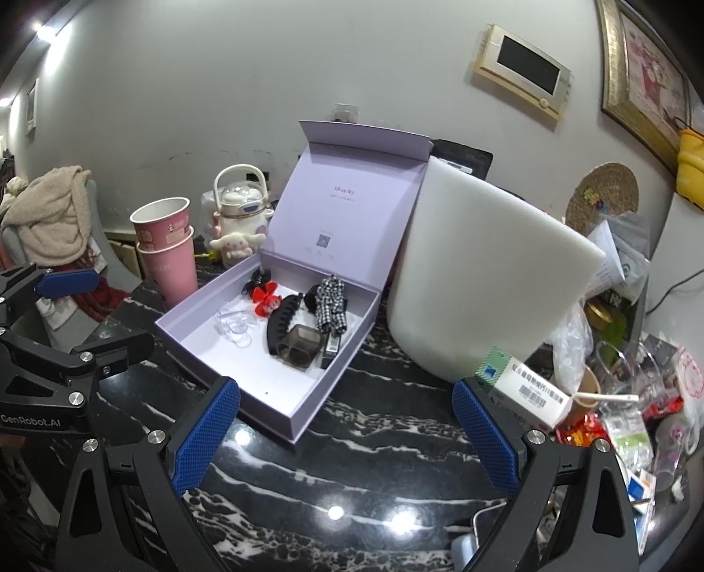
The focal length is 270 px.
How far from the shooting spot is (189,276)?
33.8 centimetres

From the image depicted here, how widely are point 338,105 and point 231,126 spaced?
301 mm

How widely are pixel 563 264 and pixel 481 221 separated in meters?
0.090

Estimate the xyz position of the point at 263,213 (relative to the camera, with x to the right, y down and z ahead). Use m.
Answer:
(-0.143, -0.149, 0.430)

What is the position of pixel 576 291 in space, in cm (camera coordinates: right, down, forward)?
(20.6, -0.8, 18.0)

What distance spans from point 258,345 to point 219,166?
0.556 m

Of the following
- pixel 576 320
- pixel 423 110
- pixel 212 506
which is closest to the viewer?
pixel 212 506

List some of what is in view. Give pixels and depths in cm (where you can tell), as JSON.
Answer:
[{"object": "white foam sheet", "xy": [483, 273], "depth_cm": 24.9}, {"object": "checked scrunchie", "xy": [332, 302], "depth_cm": 36.4}, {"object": "smoky square clip", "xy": [299, 343], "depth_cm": 32.0}, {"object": "open lilac box", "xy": [352, 335]}, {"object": "clear clip", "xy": [236, 326]}, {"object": "red clip", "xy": [266, 299], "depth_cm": 37.8}]

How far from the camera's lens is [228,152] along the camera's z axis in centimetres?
59.3

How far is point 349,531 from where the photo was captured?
0.182m

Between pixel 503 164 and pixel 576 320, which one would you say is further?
pixel 503 164

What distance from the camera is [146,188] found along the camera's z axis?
688 millimetres

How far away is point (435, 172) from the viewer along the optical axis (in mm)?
293

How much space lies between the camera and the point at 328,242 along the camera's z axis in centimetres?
40.6

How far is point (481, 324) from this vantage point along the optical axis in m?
0.273

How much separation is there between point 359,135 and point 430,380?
1.264 ft

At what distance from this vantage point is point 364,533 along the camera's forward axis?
18.1 cm
